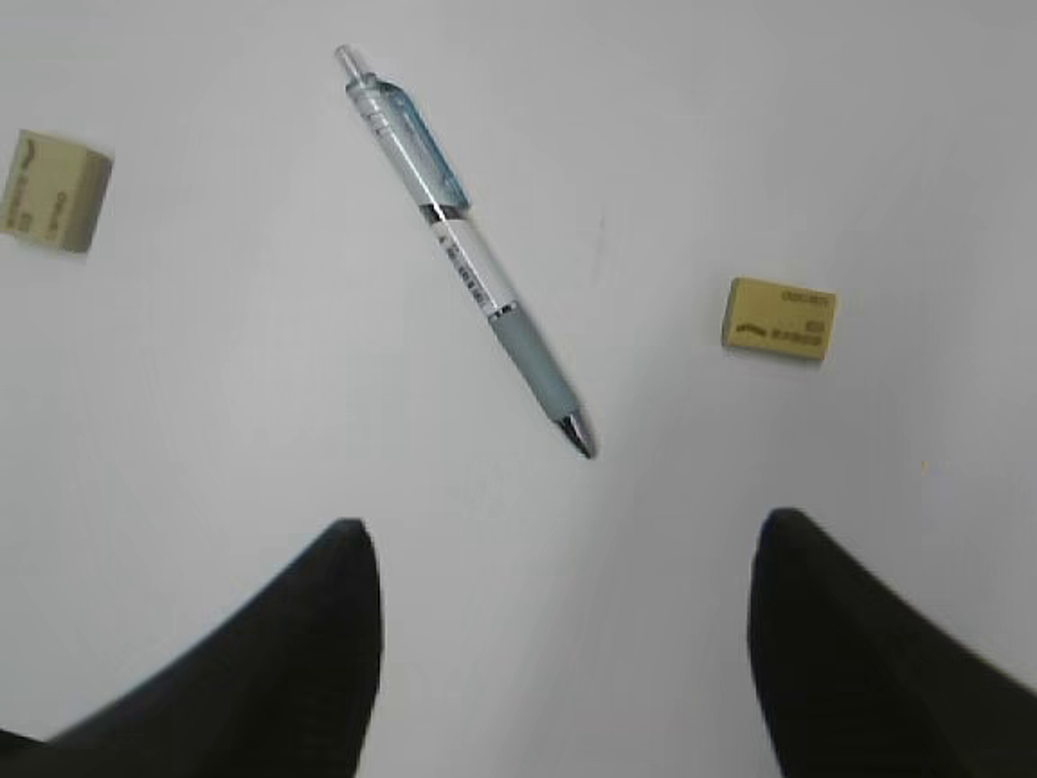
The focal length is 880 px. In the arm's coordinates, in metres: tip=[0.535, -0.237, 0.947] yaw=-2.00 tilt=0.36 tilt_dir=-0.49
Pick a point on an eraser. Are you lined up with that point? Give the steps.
Eraser: pixel (58, 179)
Where the gripper would land: (547, 445)
Error right in the picture ≈ -0.145 m
Error up in the picture ≈ 0.081 m
Picture right, in the arm's axes = (cos(yaw), sin(yaw)) = (cos(-2.00), sin(-2.00)) = (-0.416, -0.909)
Picture up, in the arm's axes = (-sin(yaw), cos(yaw)) = (0.909, -0.416)
Move = error right × picture right + error up × picture up = -0.145 × (-0.416, -0.909) + 0.081 × (0.909, -0.416) = (0.134, 0.098) m
New position = tip + move = (0.535, -0.237) + (0.134, 0.098) = (0.669, -0.139) m
Distance to move = √(0.134² + 0.098²) = 0.166 m
Lined up (within 0.02 m)? 0.166 ≥ 0.02, so no
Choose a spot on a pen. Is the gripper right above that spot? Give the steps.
Pen: pixel (393, 121)
Where the gripper would land: (547, 445)
Error right in the picture ≈ -0.047 m
Error up in the picture ≈ 0.101 m
Picture right, in the arm's axes = (cos(yaw), sin(yaw)) = (cos(-2.00), sin(-2.00)) = (-0.416, -0.909)
Picture up, in the arm's axes = (-sin(yaw), cos(yaw)) = (0.909, -0.416)
Move = error right × picture right + error up × picture up = -0.047 × (-0.416, -0.909) + 0.101 × (0.909, -0.416) = (0.111, 0.001) m
New position = tip + move = (0.535, -0.237) + (0.111, 0.001) = (0.646, -0.236) m
Distance to move = √(0.111² + 0.001²) = 0.111 m
Lined up (within 0.02 m)? 0.111 ≥ 0.02, so no
